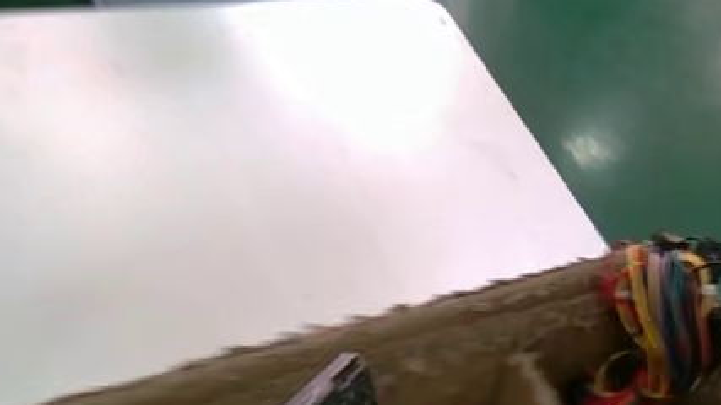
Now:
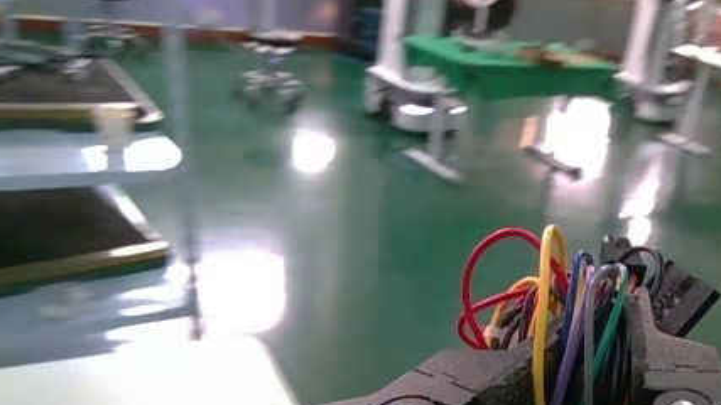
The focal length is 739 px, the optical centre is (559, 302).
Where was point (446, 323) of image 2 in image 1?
[599, 44]
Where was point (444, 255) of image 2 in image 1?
out of view
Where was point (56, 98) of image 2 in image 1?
out of view
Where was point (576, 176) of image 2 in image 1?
out of view
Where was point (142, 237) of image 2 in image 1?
out of view
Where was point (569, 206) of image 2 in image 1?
out of view
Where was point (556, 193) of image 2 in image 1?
out of view
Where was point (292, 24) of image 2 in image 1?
out of view
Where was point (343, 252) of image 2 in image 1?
out of view
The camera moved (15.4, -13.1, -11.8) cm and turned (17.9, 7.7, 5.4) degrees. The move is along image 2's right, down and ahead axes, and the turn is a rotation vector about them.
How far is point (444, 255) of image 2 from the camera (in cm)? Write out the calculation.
In image 1: out of view, so can't triangulate
Depth: about 311.9 cm
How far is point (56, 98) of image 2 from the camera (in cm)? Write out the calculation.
In image 1: out of view, so can't triangulate
Depth: about 176.4 cm
